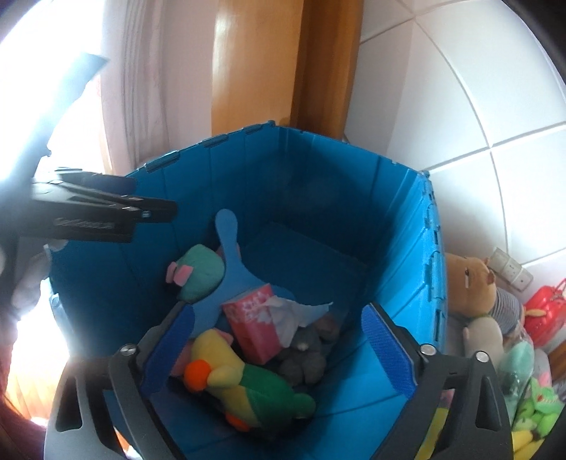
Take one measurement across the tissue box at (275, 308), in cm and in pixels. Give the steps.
Real span: about 10.3 cm
Edges: (265, 285), (291, 341)
Apparent span = sqrt((291 - 265)^2 + (341 - 285)^2) = 62 px
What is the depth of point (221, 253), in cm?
41.5
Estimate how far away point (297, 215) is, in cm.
62.6
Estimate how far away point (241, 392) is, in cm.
22.0
